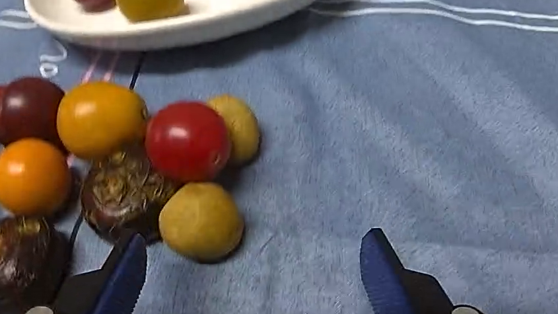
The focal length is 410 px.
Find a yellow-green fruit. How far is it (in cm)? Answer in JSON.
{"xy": [203, 226], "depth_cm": 13.1}
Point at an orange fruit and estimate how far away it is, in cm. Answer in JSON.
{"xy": [30, 172], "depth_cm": 14.9}
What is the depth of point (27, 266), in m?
0.126
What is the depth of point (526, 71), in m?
0.179
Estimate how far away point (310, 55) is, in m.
0.207
